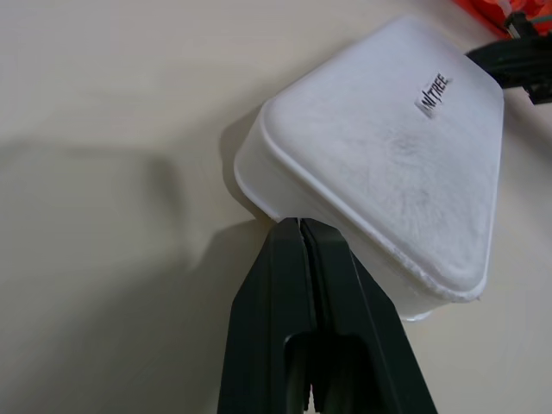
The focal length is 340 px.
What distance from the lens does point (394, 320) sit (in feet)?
0.202

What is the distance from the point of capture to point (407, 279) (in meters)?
0.091

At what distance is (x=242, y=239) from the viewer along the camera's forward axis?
112 mm

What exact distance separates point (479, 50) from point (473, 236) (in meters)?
0.209

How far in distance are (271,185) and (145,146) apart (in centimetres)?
4.7

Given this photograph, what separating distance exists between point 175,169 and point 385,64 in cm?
9.6

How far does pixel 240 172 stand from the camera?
4.32 inches

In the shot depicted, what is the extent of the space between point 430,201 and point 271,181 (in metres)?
0.048

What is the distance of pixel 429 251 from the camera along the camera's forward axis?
0.089 metres

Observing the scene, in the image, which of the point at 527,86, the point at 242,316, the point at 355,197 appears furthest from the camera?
the point at 527,86

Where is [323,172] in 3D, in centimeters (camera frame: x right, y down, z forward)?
(1.3, -1.0, 9.1)

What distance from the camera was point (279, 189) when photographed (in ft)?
0.330

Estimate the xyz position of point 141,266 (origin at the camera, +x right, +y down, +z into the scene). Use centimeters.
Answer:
(-3.8, 1.7, 9.6)

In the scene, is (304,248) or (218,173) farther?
(218,173)

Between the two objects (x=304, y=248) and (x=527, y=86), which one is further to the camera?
(x=527, y=86)

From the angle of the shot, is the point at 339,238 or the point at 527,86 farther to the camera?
the point at 527,86

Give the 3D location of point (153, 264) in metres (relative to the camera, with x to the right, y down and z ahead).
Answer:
(-0.035, 0.016, 0.098)

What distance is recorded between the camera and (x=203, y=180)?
0.118m

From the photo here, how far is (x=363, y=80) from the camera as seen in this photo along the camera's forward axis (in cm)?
12.7

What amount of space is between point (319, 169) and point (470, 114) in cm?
9.8

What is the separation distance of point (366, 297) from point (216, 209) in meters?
0.065

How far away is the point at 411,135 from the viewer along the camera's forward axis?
0.117 meters

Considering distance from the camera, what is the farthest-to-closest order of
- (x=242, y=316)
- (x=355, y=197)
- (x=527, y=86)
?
(x=527, y=86), (x=355, y=197), (x=242, y=316)
